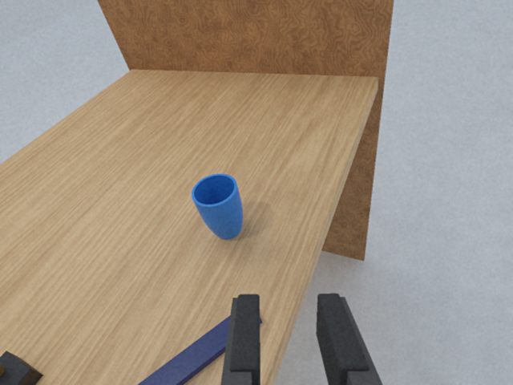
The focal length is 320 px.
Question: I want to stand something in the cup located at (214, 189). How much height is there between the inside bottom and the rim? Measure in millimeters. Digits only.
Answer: 70

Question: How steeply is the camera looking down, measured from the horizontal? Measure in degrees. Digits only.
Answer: 44

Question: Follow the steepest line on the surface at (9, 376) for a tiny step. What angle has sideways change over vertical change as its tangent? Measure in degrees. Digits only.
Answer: 90

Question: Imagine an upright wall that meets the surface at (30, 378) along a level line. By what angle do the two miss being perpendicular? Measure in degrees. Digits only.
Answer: 90

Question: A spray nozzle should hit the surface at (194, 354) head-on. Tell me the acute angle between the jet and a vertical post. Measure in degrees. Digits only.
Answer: 0

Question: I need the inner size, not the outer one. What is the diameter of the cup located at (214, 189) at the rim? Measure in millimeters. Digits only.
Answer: 49

